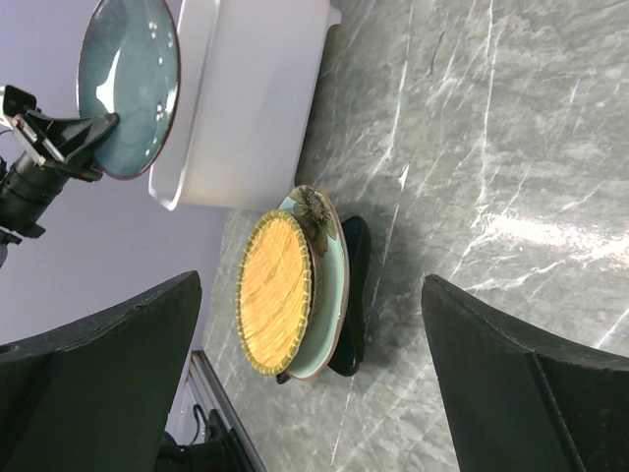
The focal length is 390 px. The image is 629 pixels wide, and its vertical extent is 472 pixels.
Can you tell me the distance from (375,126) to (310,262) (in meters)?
0.17

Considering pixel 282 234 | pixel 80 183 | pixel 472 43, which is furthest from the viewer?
pixel 80 183

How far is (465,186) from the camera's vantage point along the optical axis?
31.5cm

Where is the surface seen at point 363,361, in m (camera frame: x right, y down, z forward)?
(0.042, 0.129, 0.389)

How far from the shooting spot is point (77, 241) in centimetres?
72.3

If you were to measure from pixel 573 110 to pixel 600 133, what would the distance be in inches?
1.02

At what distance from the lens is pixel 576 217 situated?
240mm

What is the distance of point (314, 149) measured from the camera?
537 mm

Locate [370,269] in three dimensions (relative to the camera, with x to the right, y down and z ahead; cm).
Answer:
(5.0, 3.7, 40.0)

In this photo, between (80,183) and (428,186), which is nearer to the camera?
(428,186)

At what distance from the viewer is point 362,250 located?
0.36m

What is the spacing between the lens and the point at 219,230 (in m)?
0.84

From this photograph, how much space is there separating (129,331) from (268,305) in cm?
35.7

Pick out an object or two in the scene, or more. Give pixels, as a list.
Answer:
- dark plate (353, 295)

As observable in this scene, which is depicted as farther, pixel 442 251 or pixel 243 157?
pixel 243 157

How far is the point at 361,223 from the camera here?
0.36 metres

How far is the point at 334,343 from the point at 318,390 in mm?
147

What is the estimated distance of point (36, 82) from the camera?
2.163ft
